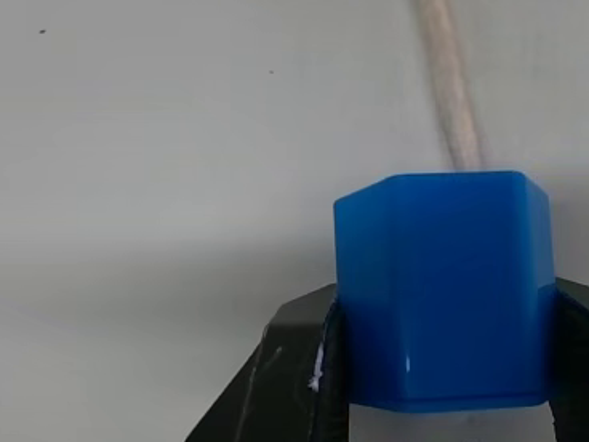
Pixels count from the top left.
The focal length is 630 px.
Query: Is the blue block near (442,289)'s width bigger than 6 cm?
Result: No.
